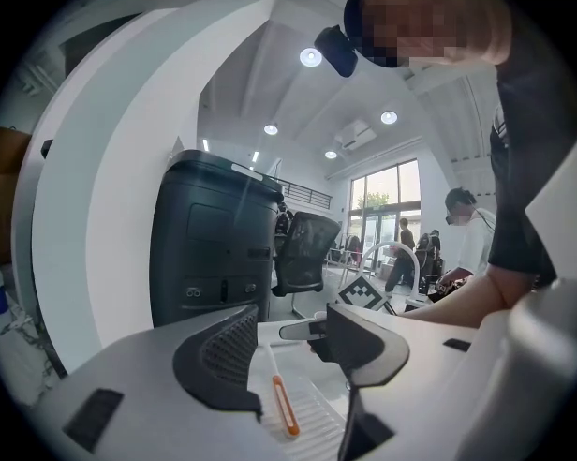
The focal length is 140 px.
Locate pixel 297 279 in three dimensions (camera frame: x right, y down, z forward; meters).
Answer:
(0.066, 0.370, 1.023)

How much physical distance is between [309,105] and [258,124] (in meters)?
2.258

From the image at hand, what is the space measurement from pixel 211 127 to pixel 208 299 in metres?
6.534

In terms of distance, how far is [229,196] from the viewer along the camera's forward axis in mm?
499

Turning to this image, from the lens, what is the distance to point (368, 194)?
17.360 feet

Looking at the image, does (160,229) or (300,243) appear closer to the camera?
(160,229)

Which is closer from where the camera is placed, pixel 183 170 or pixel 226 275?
pixel 183 170

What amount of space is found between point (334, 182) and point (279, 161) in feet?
9.382

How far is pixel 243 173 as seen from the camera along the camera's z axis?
51.1 cm

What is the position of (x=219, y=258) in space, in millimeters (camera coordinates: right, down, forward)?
(-258, 103, 496)

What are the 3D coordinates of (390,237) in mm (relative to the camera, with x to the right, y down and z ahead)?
(3584, 239, 4332)

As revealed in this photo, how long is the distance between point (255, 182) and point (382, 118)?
17.724ft

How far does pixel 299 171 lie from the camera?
19.328 feet

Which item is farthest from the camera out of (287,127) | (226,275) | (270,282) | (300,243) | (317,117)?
(287,127)

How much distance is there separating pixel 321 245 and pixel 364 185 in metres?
5.677

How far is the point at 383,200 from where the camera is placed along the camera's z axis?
15.354 feet

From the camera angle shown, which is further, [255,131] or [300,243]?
[255,131]

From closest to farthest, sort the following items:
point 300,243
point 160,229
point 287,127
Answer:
point 160,229 → point 300,243 → point 287,127

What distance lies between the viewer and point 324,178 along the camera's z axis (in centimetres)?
648.6

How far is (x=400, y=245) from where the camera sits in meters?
0.425

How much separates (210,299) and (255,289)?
7.98 inches

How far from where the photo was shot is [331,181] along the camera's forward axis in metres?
6.633

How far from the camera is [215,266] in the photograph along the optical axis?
48.8cm
